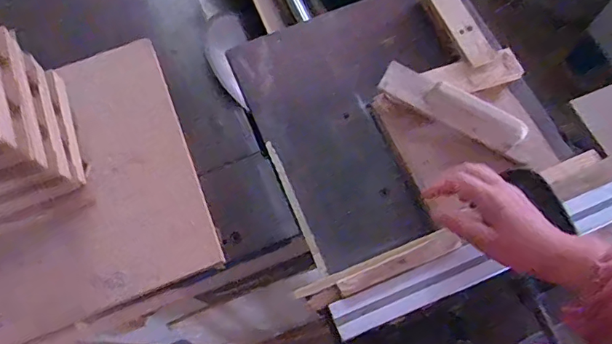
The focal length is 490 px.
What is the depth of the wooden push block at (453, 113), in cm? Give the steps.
Edge pixels: (384, 73), (522, 142)
Real size ≈ 18.7 cm
Size in the image = √((522 - 384)² + (142 - 73)²) = 154 px
Depth = focal length · real size / size in the image = 490 · 18.7 / 154 = 59.5 cm
